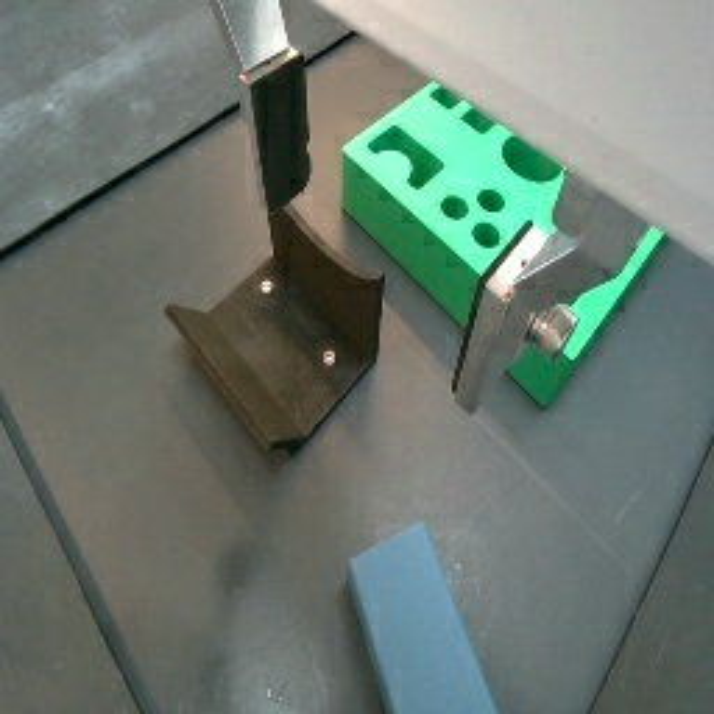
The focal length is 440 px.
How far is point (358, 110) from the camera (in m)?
0.491
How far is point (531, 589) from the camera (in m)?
0.270
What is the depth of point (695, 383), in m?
0.337
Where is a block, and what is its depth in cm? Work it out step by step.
Pixel: (422, 656)
Edge pixels: (368, 651), (459, 616)
Size in pixels = sqrt((459 - 368)**2 + (651 - 616)**2) = 97 px
True size ~ 5.1 cm
Depth = focal length * true size / size in pixels = 440 * 5.1 / 97 = 23.1 cm
